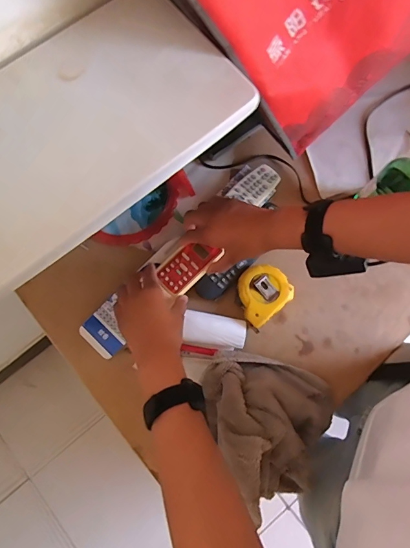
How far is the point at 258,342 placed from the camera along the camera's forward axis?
56.2 centimetres

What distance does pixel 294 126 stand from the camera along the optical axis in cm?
50.9

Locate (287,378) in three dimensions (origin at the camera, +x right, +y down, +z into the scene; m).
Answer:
(0.118, 0.149, 0.534)

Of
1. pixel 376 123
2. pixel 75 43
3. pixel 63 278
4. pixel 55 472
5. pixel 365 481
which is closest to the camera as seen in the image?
pixel 365 481

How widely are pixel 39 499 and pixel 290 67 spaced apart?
1.38 meters

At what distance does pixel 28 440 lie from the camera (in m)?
1.28

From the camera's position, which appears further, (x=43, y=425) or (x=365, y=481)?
(x=43, y=425)

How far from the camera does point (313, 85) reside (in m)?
0.48

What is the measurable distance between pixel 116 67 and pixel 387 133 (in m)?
0.49

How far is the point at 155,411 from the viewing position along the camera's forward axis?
1.279 ft

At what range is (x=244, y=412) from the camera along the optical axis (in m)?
0.45

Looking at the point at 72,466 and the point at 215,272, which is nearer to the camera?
the point at 215,272

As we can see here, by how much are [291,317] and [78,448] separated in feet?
3.71

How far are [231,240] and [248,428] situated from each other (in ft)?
0.77

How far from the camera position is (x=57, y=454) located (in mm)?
1308

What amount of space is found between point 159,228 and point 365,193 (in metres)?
0.32

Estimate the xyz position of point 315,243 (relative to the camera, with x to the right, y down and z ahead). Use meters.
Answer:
(0.123, -0.034, 0.419)

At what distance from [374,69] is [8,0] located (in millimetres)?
435

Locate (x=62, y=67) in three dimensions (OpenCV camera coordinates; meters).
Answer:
(-0.149, -0.215, 0.392)

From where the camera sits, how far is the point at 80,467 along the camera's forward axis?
133.1 centimetres

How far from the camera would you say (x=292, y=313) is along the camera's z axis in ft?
1.91

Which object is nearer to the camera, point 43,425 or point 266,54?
point 266,54

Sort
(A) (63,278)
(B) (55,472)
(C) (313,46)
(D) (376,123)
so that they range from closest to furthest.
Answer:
(C) (313,46), (A) (63,278), (D) (376,123), (B) (55,472)
